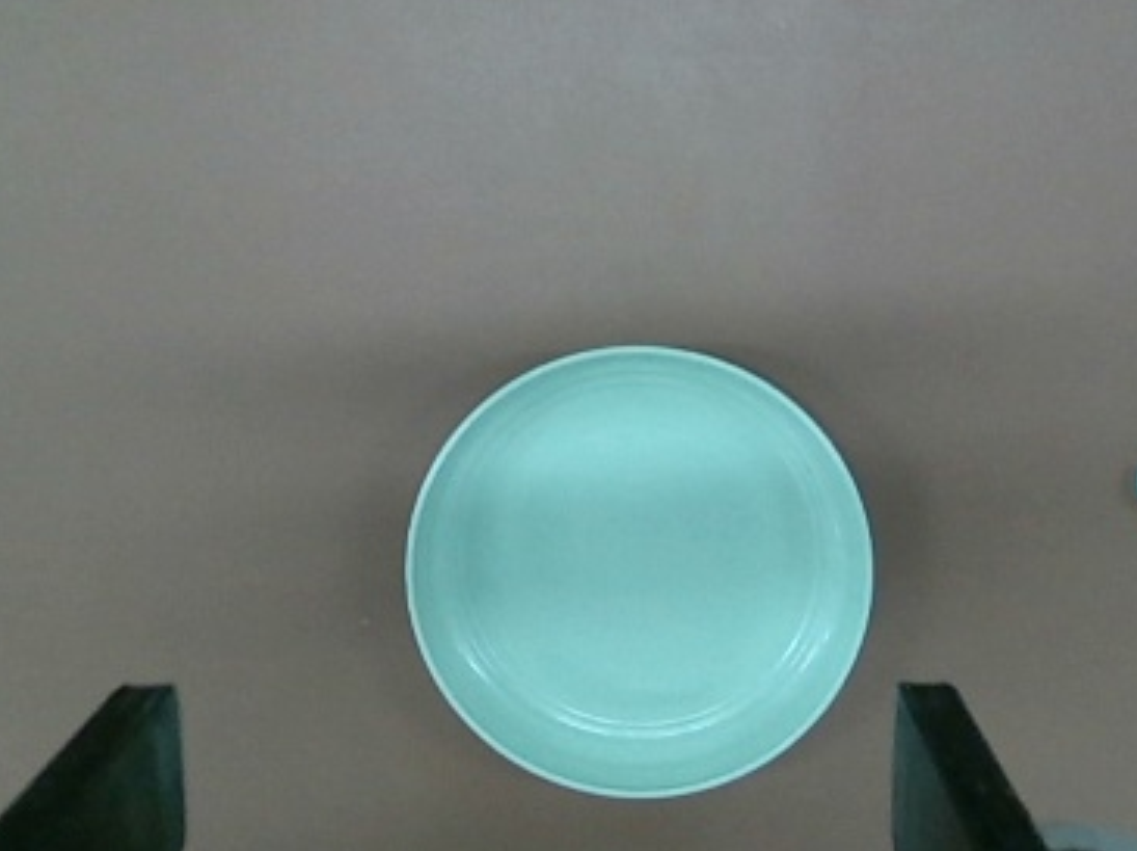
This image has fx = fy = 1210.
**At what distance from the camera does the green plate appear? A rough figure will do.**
21 in

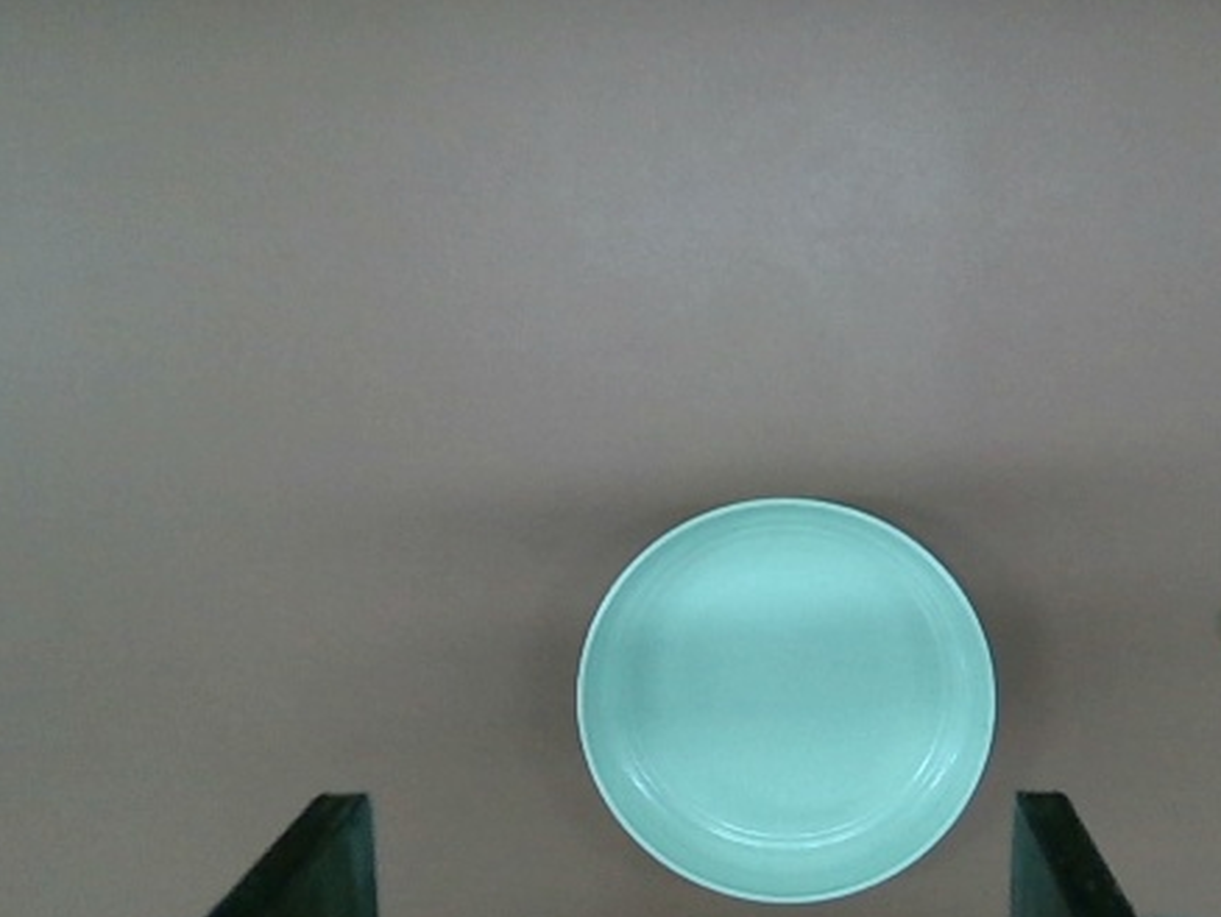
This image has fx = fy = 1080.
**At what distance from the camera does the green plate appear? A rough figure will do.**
21 in

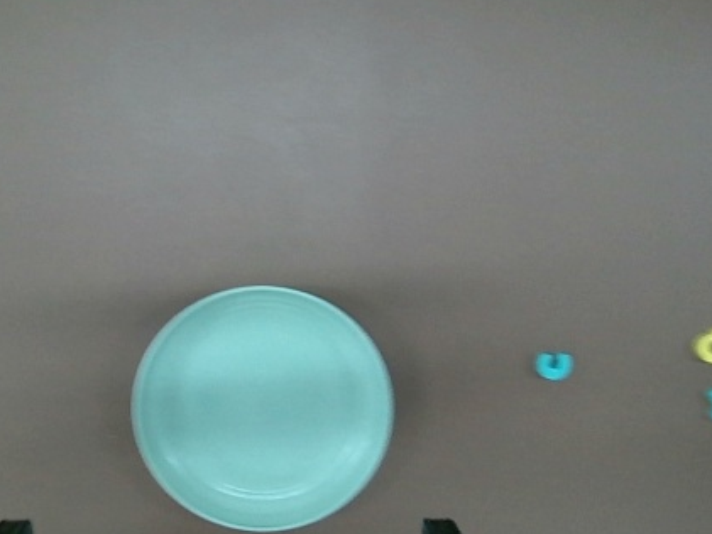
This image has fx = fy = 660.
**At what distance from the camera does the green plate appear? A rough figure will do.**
21 in

